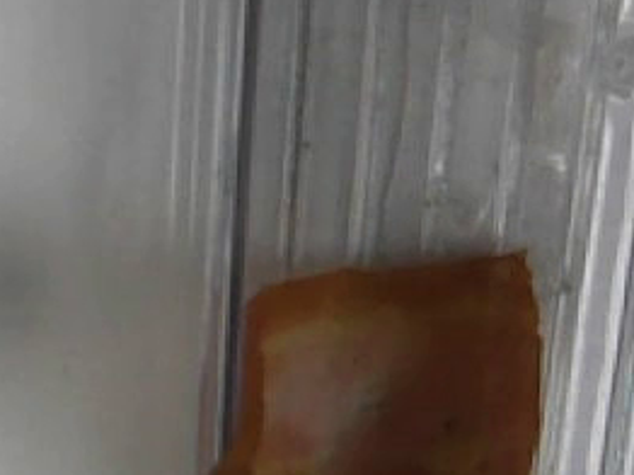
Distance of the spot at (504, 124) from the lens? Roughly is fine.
185 millimetres

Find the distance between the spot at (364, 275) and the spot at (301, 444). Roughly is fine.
27 millimetres

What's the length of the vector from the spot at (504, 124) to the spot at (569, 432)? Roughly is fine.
51 millimetres

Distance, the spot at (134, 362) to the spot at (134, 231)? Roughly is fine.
20 millimetres

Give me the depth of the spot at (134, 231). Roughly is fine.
176 millimetres

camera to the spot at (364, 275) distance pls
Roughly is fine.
182 millimetres

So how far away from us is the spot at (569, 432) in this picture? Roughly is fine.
195 millimetres

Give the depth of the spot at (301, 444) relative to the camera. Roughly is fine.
181 millimetres

